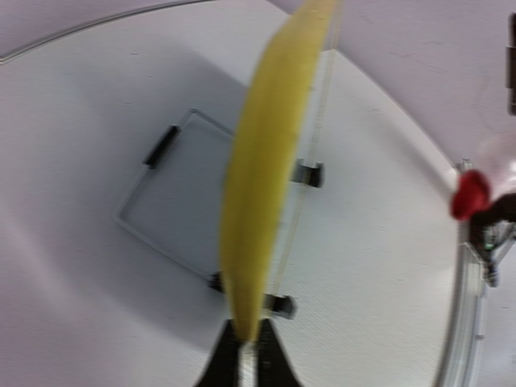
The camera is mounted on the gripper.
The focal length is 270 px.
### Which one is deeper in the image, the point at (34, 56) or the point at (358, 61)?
The point at (358, 61).

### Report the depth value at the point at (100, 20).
Approx. 34.8 cm.

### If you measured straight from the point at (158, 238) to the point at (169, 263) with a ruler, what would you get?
Approx. 2.4 cm.

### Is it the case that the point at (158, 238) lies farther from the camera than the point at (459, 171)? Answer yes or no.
No.

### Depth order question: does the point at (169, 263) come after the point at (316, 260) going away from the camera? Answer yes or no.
No.

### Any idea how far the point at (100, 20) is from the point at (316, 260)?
Approx. 47.9 cm.

